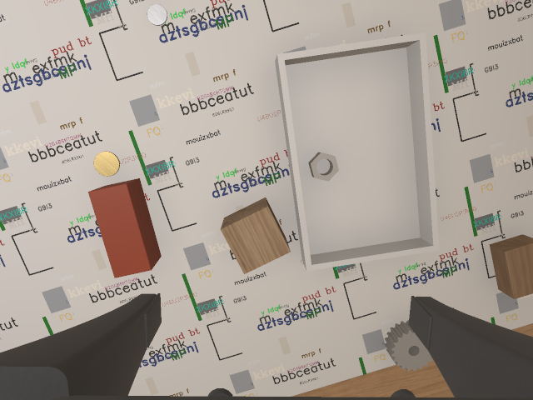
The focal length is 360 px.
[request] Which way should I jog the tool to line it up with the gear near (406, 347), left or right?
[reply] From what I can see, right.
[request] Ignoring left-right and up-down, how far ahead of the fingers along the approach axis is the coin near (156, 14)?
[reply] Something like 24.4 cm.
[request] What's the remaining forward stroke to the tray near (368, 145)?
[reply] 24.9 cm in the pointing direction.
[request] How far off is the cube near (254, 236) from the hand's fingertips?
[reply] About 20.2 cm.
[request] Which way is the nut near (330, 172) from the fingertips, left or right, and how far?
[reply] Roughly 6.0 cm to the right for the nut near (330, 172).
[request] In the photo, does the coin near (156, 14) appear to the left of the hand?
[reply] Yes.
